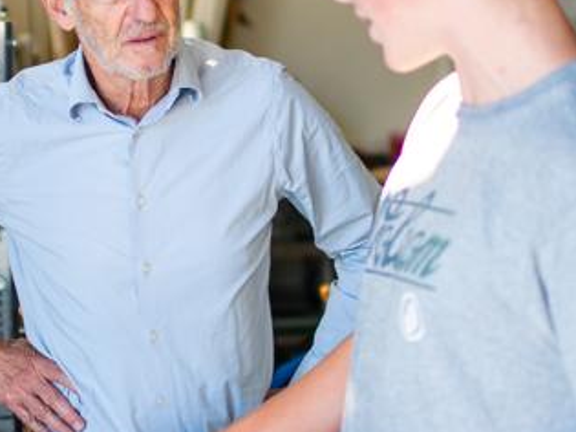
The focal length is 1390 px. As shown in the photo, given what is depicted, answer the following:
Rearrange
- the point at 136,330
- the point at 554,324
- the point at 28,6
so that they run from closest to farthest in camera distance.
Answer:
the point at 554,324, the point at 136,330, the point at 28,6

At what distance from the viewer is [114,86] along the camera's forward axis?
78.8 inches

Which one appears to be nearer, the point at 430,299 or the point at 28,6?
the point at 430,299

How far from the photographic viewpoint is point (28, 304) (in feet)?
6.71

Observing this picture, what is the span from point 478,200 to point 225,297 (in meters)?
0.87

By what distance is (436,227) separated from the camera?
1188mm

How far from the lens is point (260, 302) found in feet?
6.70

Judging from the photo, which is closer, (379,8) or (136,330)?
(379,8)

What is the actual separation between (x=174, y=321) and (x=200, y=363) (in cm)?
7

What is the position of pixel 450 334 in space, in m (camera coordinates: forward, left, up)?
(1.16, -0.13, -0.10)

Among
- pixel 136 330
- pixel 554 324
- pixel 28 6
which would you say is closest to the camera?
pixel 554 324

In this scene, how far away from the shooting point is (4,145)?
6.60ft

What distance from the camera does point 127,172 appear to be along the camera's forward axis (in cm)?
196

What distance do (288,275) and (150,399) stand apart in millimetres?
3577

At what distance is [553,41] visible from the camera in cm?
114

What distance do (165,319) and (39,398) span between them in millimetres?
222

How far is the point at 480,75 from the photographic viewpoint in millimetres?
1169

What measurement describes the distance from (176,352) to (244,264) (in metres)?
0.16

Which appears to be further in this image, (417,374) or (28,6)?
(28,6)

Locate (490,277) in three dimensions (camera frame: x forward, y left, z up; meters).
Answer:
(1.12, -0.16, -0.05)

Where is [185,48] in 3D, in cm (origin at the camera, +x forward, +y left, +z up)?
(205, 15, 25)

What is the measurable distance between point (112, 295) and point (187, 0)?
3.89 metres

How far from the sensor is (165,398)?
1.94 meters
